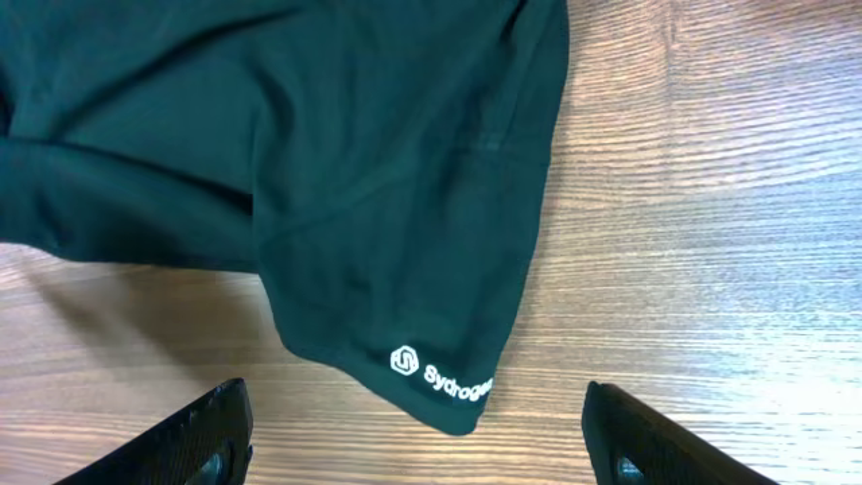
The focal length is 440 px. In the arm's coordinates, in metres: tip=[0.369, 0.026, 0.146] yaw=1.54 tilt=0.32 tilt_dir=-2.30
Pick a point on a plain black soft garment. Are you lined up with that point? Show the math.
Plain black soft garment: pixel (298, 142)
Going straight down, the gripper lands at: (498, 245)
Gap right in the picture ≈ -0.123 m
Gap up in the picture ≈ 0.054 m
Picture right, in the arm's axes = (cos(yaw), sin(yaw)) = (cos(1.54), sin(1.54)) = (0.031, 1.000)
Picture up, in the arm's axes = (-sin(yaw), cos(yaw)) = (-1.000, 0.031)
Move = gap right × picture right + gap up × picture up = -0.123 × (0.031, 1.000) + 0.054 × (-1.000, 0.031) = (-0.058, -0.121) m
Goal = tip + move = (0.369, 0.026) + (-0.058, -0.121) = (0.311, -0.095) m
Distance to move = √((-0.058)² + (-0.121)²) = 0.134 m
Lined up (within 0.02 m)? 0.134 ≥ 0.02, so no
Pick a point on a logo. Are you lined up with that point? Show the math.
Logo: pixel (406, 359)
Going straight down, the gripper lands at: (498, 245)
Gap right in the picture ≈ -0.053 m
Gap up in the picture ≈ -0.076 m
Picture right, in the arm's axes = (cos(yaw), sin(yaw)) = (cos(1.54), sin(1.54)) = (0.031, 1.000)
Picture up, in the arm's axes = (-sin(yaw), cos(yaw)) = (-1.000, 0.031)
Move = gap right × picture right + gap up × picture up = -0.053 × (0.031, 1.000) + (-0.076) × (-1.000, 0.031) = (0.074, -0.055) m
Goal = tip + move = (0.369, 0.026) + (0.074, -0.055) = (0.443, -0.029) m
Distance to move = √(0.074² + (-0.055)²) = 0.092 m
Lined up (within 0.02 m)? 0.092 ≥ 0.02, so no
